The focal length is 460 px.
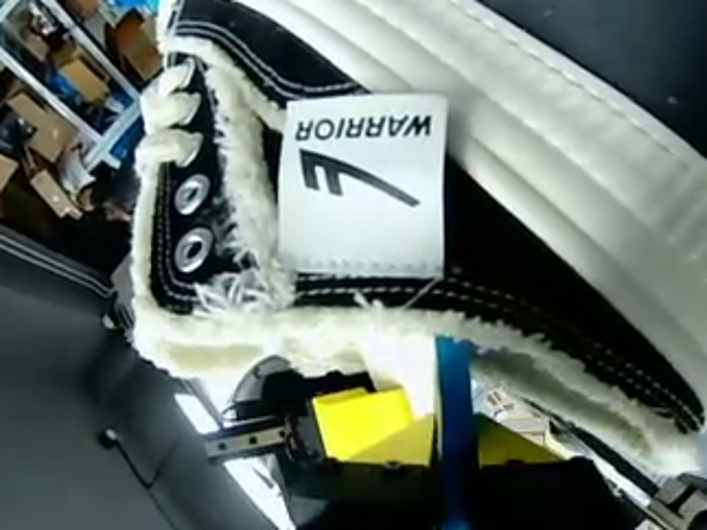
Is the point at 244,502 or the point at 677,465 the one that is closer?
the point at 677,465

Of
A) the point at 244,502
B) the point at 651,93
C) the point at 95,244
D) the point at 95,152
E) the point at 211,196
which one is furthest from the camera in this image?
the point at 95,244

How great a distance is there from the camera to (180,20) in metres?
0.135

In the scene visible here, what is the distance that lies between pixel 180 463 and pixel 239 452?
3569 mm

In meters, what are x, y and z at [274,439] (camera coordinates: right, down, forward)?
(-0.041, 0.084, 0.213)

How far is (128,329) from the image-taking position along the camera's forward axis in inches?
143.12

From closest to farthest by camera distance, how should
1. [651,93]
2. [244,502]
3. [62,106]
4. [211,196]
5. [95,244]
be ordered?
[651,93] < [211,196] < [62,106] < [244,502] < [95,244]

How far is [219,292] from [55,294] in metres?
3.910

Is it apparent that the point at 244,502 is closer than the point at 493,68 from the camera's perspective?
No

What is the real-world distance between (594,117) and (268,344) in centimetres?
8.0

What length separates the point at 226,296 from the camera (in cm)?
9.6

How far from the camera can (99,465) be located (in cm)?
301.7

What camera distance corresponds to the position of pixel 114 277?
3798mm

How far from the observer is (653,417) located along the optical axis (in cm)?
7.3

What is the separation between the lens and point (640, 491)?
3.404ft

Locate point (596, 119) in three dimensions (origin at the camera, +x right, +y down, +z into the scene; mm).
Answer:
(45, -28, 75)

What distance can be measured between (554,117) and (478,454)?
7.3 cm

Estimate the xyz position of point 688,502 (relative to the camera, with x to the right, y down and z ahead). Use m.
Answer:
(1.701, 1.341, 1.741)

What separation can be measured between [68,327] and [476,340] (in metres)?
4.051

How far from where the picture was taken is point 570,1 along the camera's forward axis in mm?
69

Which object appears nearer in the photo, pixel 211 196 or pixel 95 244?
pixel 211 196

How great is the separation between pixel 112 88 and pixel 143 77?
0.217 metres

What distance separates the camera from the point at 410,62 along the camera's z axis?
0.297ft
